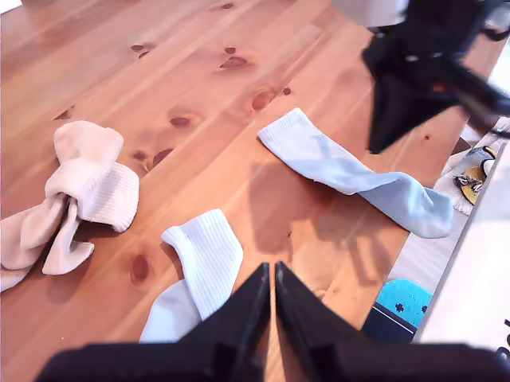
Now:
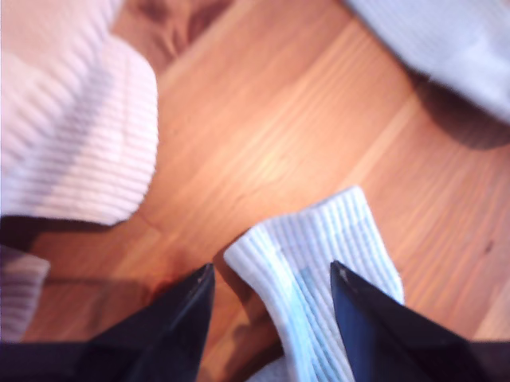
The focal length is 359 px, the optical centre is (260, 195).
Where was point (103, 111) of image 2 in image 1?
[117, 187]
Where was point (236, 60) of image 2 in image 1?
[172, 170]
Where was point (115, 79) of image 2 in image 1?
[122, 178]
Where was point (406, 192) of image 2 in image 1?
[248, 213]
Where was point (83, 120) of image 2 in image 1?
[109, 190]
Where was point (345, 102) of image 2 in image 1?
[219, 180]
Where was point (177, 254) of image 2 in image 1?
[144, 243]
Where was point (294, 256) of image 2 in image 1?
[191, 236]
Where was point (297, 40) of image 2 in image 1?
[198, 160]
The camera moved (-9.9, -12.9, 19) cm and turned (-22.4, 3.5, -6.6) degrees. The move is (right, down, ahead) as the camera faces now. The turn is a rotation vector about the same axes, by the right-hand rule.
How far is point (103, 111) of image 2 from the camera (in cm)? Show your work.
Same point in image 1: (117, 187)
Lens distortion: small
Without the rotation = (117, 187) rotated by (22.4, -3.5, 6.6) degrees = (85, 14)
Parallax in y = 14 - 111 = -97 px
Pixels from centre = 14 - 195 = -181 px
Depth = (focal length * move down - pixels from centre * move ahead) / parallax = (359 * (-12.9) - (-181) * 19) / (-97) = (-4631.1 - (-3439)) / (-97) = -1192.1 / (-97) = 12.3 cm
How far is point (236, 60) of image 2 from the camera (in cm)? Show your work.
Same point in image 1: (172, 170)
Lens distortion: small
Without the rotation = (172, 170) rotated by (22.4, -3.5, 6.6) degrees = (149, 2)
Parallax in x = 149 - 236 = -87 px
Pixels from centre = 149 - 260 = -111 px
Depth = (focal length * move right - pixels from centre * move ahead) / parallax = (359 * (-9.9) - (-111) * 19) / (-87) = (-3554.1 - (-2109)) / (-87) = -1445.1 / (-87) = 16.6 cm
